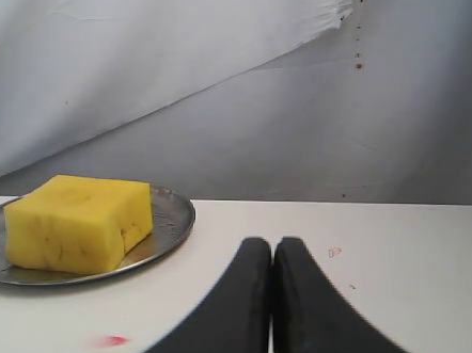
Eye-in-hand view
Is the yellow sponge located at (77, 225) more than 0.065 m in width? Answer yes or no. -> yes
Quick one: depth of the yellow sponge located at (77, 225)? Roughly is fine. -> Close to 0.54 m.
